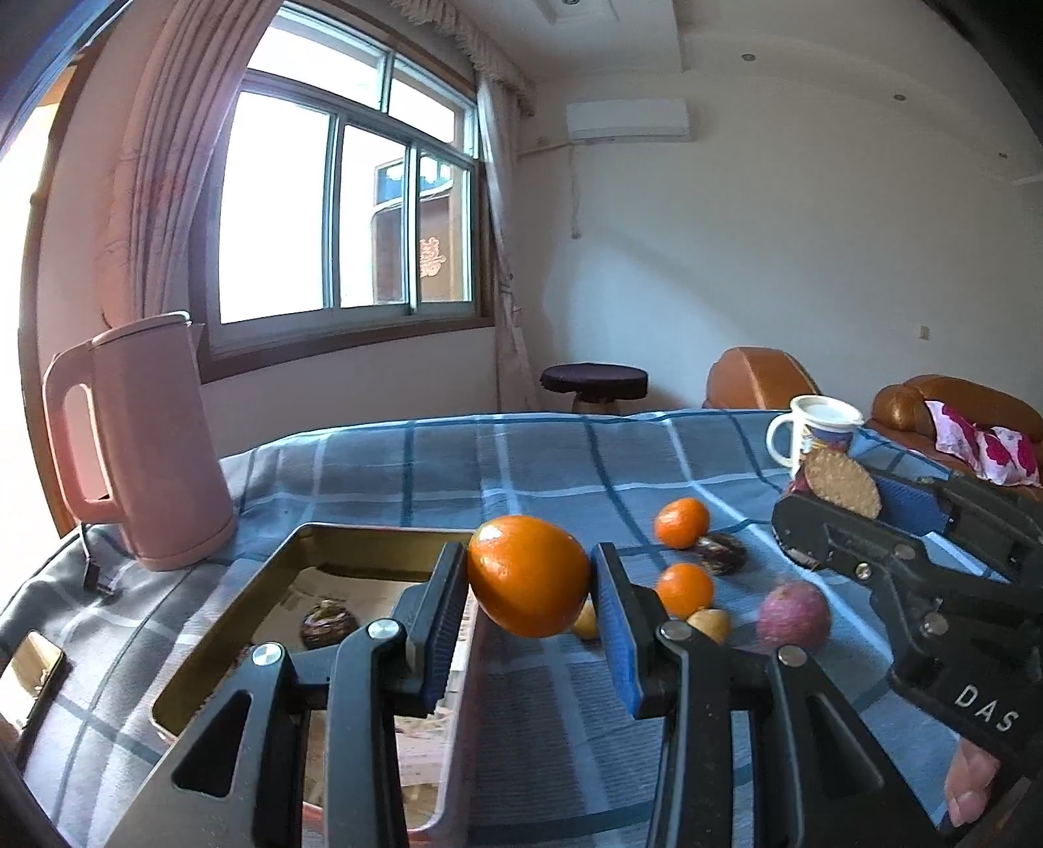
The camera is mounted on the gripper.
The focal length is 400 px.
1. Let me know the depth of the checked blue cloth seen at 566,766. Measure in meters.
0.142 m
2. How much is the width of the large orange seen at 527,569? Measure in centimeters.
3.6 cm
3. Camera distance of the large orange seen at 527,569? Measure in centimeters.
10.3 cm
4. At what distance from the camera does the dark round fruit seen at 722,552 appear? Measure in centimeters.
26.7 cm
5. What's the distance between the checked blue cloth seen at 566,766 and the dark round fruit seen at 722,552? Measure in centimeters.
19.2 cm
